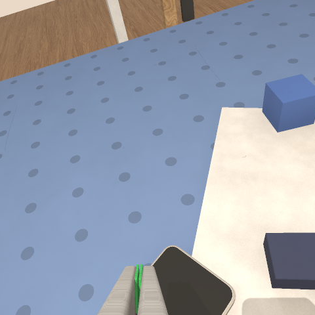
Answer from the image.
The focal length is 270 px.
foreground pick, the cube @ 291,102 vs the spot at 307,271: The spot at 307,271.
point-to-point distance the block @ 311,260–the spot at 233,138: 16.3 cm.
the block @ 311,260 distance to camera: 20.5 cm.
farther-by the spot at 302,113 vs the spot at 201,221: 4.5 cm.
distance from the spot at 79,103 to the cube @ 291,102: 31.6 cm.
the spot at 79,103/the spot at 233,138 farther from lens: The spot at 79,103.
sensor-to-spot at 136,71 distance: 48.8 cm.
